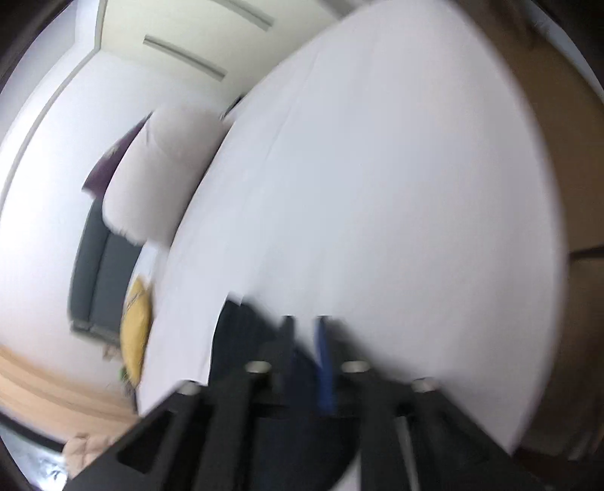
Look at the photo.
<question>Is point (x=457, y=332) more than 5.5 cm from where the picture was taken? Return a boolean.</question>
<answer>True</answer>
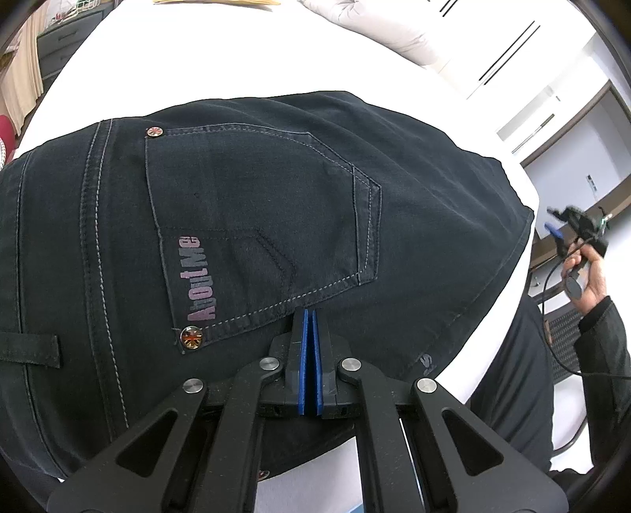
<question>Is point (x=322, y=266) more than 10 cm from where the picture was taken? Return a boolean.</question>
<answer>True</answer>
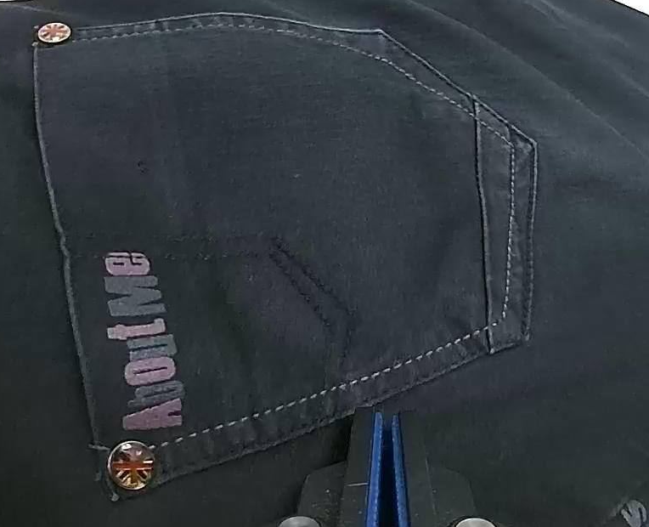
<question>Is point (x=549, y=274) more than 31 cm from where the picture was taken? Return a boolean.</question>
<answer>False</answer>
